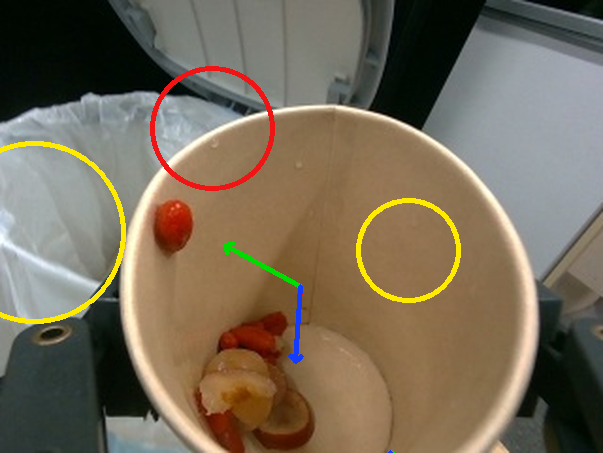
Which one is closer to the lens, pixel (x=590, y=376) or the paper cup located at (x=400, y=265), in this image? pixel (x=590, y=376)
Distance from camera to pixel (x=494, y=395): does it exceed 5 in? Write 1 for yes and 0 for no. 0
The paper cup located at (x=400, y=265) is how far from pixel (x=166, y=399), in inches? 3.0
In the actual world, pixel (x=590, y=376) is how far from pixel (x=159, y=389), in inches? 2.4
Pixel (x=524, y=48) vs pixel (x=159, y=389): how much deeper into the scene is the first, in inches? 51.4
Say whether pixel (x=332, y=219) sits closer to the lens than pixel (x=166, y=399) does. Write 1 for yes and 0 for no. 0
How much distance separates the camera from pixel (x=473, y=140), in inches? 61.1
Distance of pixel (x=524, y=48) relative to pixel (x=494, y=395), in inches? 62.4
